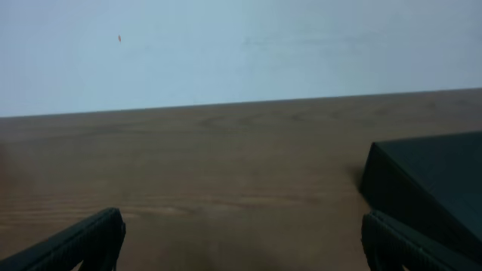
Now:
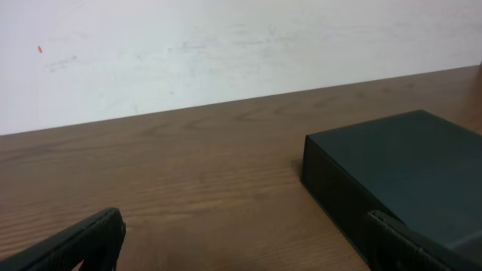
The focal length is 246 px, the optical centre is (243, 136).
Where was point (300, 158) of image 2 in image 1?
[360, 166]
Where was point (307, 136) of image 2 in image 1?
[373, 143]
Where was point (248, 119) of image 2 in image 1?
[304, 120]
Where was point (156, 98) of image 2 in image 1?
[213, 91]
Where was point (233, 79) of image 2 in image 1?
[291, 78]
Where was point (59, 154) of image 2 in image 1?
[125, 134]
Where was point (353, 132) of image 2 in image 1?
[428, 145]
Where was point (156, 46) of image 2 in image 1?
[220, 40]
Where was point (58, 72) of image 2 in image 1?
[131, 59]
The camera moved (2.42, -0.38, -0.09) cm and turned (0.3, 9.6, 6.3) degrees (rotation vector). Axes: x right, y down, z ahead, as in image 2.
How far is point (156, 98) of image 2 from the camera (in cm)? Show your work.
Match in image 1: (213, 91)
Lens distortion: small
Corrected for the turn = (213, 91) rotated by (-0.3, -9.6, -6.3) degrees = (165, 97)
Shift in x = 165 - 156 = 9 px, too small to triangulate
Estimated depth ≈ 58.2 cm
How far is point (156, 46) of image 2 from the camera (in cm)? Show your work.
Match in image 1: (220, 40)
Lens distortion: small
Corrected for the turn = (220, 40) rotated by (-0.3, -9.6, -6.3) degrees = (167, 44)
Shift in x = 167 - 156 = 11 px
Pixels from centre = 167 - 243 = -76 px
Depth = (focal length × move right - pixels from centre × move ahead) / shift = (246 × 2.42 - (-76) × (-0.09)) / 11 = (595.32 - 6.84) / 11 = 588.48 / 11 = 53.5 cm
